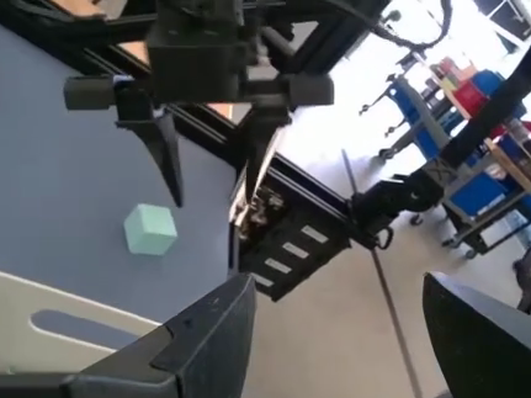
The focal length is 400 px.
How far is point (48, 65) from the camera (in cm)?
39.7
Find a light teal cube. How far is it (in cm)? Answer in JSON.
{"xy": [150, 231], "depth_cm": 31.9}
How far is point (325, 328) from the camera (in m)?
1.83
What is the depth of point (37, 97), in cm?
36.0
